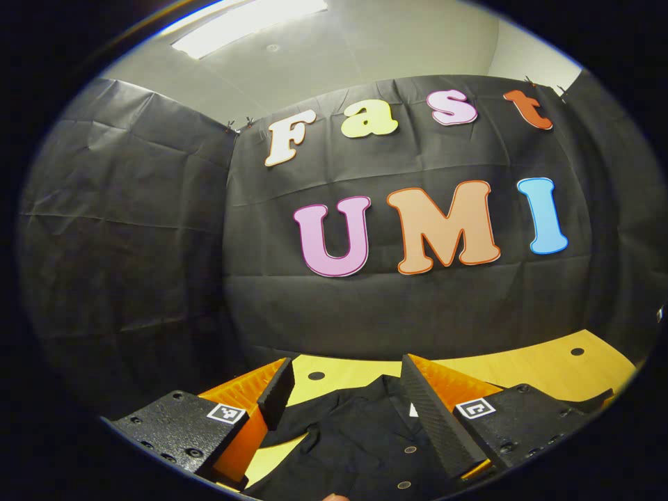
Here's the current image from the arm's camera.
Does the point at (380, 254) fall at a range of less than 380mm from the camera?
Nope
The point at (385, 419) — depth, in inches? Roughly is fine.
Approx. 13in
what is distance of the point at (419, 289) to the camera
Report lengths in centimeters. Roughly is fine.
Approx. 62cm
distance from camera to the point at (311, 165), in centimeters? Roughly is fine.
Approx. 82cm
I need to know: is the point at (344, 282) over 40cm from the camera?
Yep
